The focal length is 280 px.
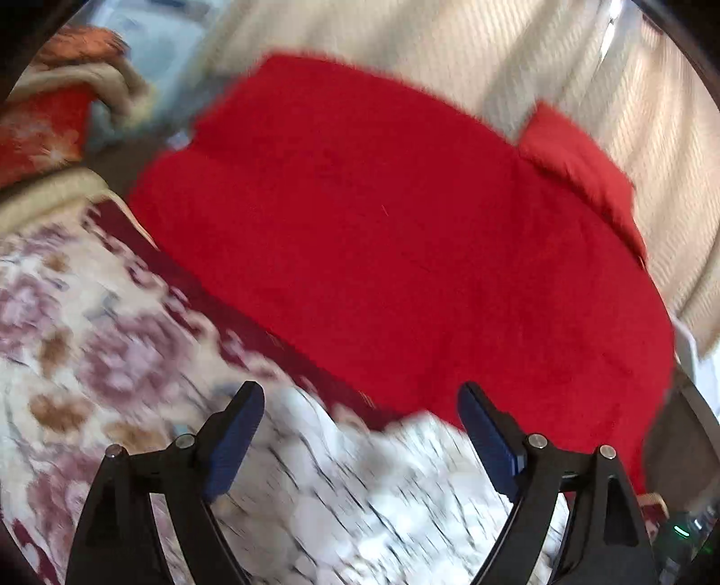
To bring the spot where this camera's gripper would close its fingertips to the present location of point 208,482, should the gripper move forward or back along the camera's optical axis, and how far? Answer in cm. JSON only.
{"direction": "back", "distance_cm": 7.3}

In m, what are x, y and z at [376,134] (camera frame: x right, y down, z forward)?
(0.028, -0.289, 0.392)

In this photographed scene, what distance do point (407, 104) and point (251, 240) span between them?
14.42 inches

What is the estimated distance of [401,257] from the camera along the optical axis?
376 mm

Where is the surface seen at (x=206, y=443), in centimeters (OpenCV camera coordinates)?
(-4.8, 4.2, 6.9)

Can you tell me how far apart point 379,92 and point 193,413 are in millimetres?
568

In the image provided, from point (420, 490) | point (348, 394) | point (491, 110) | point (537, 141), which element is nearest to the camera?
point (420, 490)

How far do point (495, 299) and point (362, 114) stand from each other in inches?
15.02

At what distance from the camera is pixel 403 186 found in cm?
38.4

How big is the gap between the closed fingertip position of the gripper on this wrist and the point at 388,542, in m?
0.139

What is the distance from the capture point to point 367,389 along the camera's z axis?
35.0 centimetres

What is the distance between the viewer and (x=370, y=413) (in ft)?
1.047

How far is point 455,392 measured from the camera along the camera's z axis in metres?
0.356

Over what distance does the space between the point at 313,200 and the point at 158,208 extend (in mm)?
289

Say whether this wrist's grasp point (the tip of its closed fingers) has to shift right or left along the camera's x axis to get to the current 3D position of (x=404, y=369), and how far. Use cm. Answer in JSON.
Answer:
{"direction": "right", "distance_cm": 6.1}

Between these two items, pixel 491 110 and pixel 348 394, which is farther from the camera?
pixel 491 110

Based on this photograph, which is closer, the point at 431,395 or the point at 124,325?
the point at 124,325

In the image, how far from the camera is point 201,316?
303 millimetres

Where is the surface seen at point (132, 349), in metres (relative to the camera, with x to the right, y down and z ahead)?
(-0.233, 0.043, 0.211)

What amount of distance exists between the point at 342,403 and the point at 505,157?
1.571 feet

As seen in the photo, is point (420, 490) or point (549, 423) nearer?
point (420, 490)

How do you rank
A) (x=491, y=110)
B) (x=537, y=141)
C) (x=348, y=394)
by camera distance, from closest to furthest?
(x=348, y=394), (x=537, y=141), (x=491, y=110)

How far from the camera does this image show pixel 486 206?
1.250 feet

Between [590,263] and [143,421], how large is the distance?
661 millimetres

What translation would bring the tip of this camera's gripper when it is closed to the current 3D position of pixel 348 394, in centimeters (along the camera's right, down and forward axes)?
(-1.3, 7.2, 19.9)

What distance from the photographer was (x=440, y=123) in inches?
15.49

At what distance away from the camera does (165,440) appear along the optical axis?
0.162m
